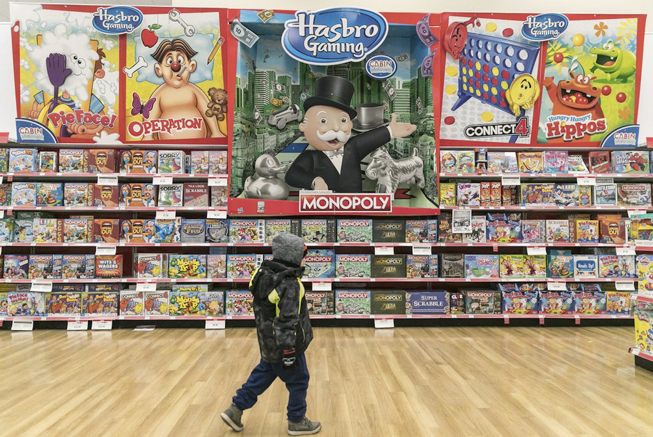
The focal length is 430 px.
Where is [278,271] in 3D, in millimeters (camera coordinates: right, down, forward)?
(-268, 293, 2359)

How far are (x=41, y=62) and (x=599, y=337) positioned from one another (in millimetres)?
7098

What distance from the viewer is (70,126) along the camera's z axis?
5.09 metres

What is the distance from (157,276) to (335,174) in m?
2.44

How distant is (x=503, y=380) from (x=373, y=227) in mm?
2323

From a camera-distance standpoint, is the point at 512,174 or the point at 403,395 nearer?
the point at 403,395

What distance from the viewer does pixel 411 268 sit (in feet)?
16.9

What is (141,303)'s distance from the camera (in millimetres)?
5027

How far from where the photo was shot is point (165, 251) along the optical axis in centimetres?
550

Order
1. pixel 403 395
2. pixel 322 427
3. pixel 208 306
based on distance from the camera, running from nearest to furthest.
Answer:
pixel 322 427 < pixel 403 395 < pixel 208 306

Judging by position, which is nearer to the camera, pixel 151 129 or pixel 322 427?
pixel 322 427

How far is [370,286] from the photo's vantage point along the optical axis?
5.46 metres

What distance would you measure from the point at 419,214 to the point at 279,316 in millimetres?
3111

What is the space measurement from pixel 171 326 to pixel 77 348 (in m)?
1.04

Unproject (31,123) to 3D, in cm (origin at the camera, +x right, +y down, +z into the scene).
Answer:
(-349, -113, 505)

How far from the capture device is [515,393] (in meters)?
3.03

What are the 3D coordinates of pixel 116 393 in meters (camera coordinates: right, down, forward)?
(-1.51, 1.26, 3.05)

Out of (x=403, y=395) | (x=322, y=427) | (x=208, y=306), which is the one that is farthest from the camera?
(x=208, y=306)

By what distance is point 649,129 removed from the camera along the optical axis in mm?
5539

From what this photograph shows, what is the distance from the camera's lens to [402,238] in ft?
16.8

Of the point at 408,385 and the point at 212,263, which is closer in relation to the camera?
the point at 408,385

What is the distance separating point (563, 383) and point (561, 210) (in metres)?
2.82

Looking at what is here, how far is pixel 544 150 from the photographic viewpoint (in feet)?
17.7
